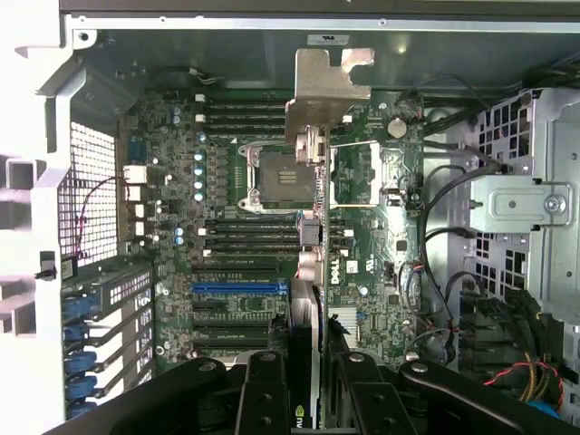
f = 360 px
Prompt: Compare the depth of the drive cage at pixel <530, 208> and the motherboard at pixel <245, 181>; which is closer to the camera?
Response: The drive cage, it seems.

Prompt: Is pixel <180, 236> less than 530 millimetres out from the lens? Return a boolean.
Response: True

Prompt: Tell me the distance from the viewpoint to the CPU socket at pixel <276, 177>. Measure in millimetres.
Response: I'd estimate 372 millimetres.

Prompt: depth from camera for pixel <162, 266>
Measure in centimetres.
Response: That's 37.8 centimetres.

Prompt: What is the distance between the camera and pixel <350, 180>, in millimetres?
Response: It's 374 millimetres away.

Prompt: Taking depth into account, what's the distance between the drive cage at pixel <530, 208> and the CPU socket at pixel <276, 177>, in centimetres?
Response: They're about 23.1 centimetres apart.

